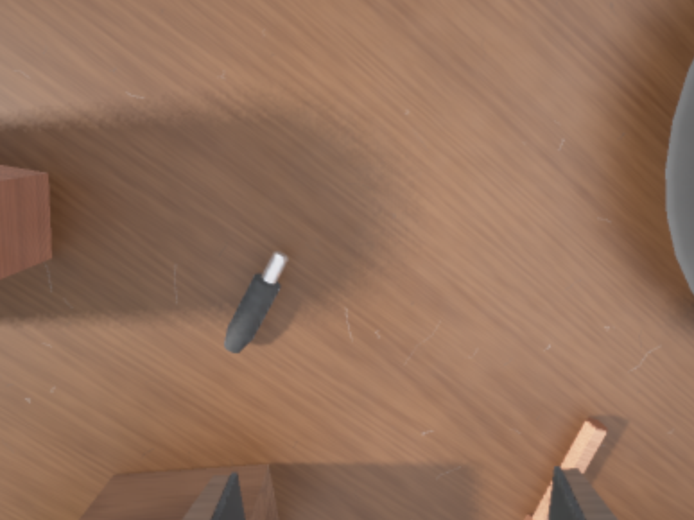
camera-to-plug at pixel (255, 305) distance: 6.6 inches
depth to the hex key at pixel (572, 458): 7.0 inches
the point at (74, 176) camera distance: 6.7 inches
straight-line distance the plug at pixel (255, 305) to the hex key at pixel (572, 458): 5.3 inches
